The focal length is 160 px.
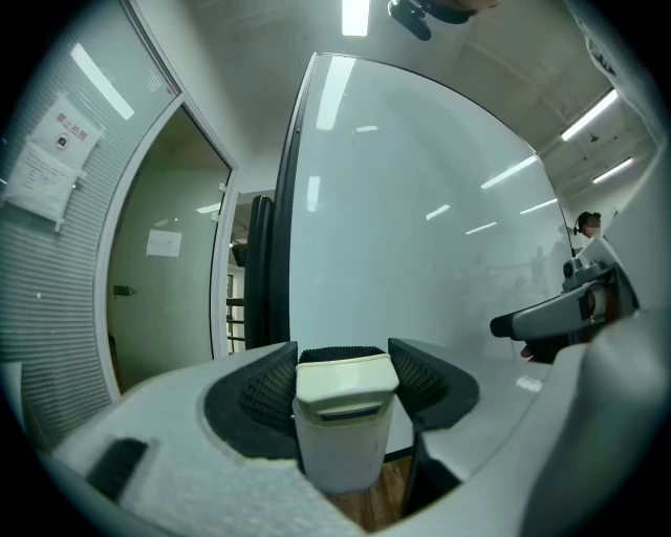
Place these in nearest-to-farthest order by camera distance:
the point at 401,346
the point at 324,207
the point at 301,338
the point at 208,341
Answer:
the point at 401,346 → the point at 301,338 → the point at 324,207 → the point at 208,341

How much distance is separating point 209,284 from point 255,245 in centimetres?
150.3

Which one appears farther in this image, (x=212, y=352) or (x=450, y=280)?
(x=212, y=352)

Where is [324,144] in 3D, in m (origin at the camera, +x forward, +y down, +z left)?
(0.172, -0.157, 0.017)

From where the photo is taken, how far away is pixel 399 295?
15.4 cm

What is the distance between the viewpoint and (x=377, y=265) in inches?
6.13

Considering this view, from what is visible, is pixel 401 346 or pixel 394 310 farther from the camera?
pixel 394 310

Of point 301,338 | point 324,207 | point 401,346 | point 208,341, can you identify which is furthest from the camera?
point 208,341

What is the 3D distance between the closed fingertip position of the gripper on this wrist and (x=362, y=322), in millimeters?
38

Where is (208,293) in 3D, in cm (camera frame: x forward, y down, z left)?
(116.3, 22.9, 114.7)

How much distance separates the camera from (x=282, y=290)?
138 millimetres

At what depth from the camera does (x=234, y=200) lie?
1.346 meters

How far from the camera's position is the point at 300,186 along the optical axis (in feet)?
0.519

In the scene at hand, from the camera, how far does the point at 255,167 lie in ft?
4.775

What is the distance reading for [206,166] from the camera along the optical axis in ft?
3.266

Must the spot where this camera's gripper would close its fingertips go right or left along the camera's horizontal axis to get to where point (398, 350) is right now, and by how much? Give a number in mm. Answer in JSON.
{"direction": "right", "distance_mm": 25}

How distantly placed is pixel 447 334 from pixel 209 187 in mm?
1758

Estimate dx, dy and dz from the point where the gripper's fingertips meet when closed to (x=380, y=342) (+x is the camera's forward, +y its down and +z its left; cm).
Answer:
(3.4, 2.0, -3.3)

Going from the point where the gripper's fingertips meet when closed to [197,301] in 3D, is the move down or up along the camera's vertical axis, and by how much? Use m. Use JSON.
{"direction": "down", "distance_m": 0.229}

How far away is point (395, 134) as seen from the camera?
0.192 meters

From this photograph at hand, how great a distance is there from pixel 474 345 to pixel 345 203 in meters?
0.243

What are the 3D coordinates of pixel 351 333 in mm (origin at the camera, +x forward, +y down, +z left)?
(142, 62, -13)

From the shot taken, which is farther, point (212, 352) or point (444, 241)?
point (212, 352)

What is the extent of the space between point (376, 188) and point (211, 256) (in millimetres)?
1569

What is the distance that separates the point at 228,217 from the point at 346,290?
161.4 centimetres

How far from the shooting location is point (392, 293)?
0.504 feet

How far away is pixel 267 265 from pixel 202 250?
1.459 metres
